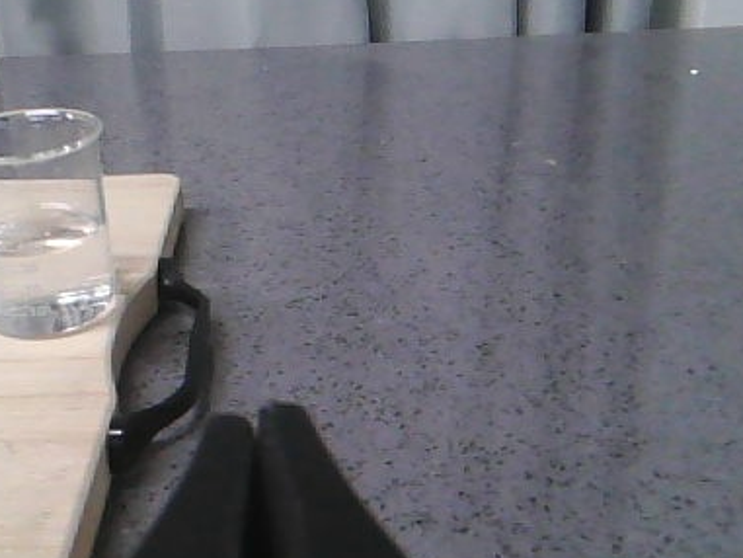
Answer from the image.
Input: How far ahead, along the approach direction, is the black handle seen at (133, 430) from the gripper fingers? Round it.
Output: 12cm
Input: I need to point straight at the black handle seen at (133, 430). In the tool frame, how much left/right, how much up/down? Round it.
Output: 3cm to the left; 7cm down
